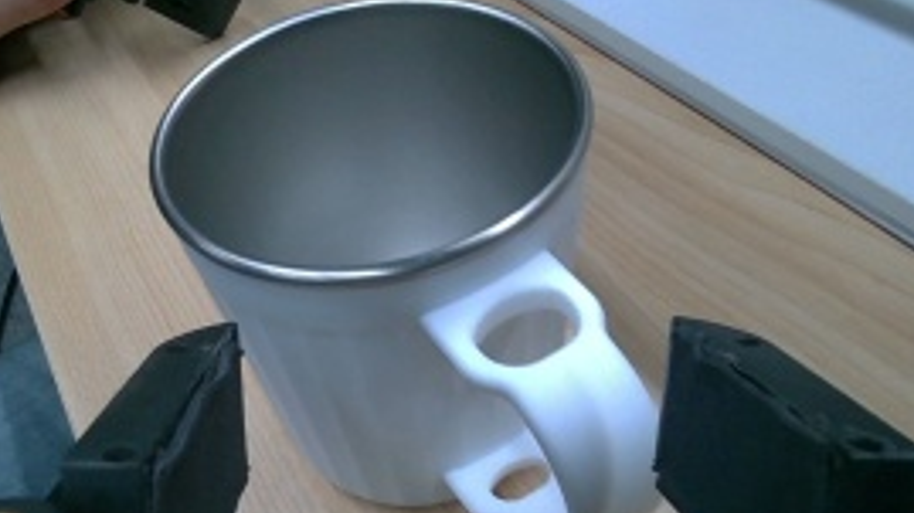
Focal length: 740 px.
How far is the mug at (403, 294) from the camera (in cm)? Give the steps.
True size ≈ 12.4 cm
Endpoints: (342, 4), (447, 499)
Apparent size = sqrt((447 - 342)^2 + (499 - 4)^2) = 506 px
Distance = focal length * true size / apparent size = 740 * 12.4 / 506 = 18.1 cm
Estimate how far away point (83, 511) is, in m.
0.067
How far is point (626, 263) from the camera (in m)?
0.241
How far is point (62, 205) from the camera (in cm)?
30.1
